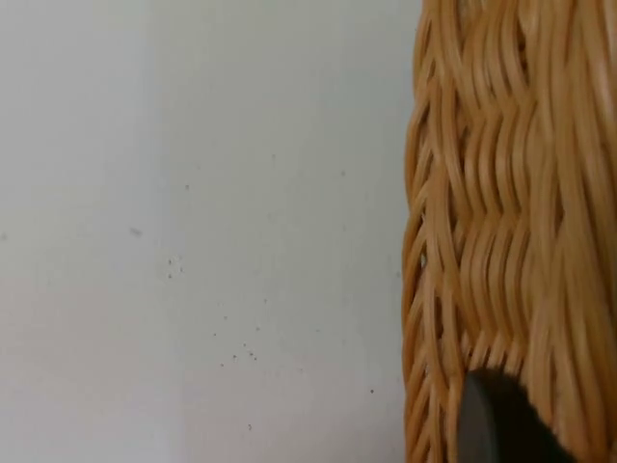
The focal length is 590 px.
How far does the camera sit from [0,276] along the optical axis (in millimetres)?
152

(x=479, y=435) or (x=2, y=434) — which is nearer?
(x=479, y=435)

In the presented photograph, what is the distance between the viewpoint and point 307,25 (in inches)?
7.13

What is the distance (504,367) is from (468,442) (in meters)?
0.02

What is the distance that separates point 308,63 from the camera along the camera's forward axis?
0.18 meters

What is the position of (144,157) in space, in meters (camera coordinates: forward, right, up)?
(0.162, -0.046, 0.023)

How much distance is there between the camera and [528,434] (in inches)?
3.55

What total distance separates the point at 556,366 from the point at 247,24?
0.13 m

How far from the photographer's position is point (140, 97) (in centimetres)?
16.2

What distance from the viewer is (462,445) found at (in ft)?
0.39

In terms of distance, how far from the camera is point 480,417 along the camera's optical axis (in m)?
0.10

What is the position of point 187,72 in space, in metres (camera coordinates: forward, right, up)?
(0.167, -0.035, 0.047)

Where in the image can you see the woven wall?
(501, 213)

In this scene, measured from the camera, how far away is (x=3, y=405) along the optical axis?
0.15 meters

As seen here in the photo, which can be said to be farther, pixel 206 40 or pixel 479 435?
pixel 206 40

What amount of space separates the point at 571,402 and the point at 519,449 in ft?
0.06

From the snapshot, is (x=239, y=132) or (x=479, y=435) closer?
(x=479, y=435)

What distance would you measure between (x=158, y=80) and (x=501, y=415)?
123mm
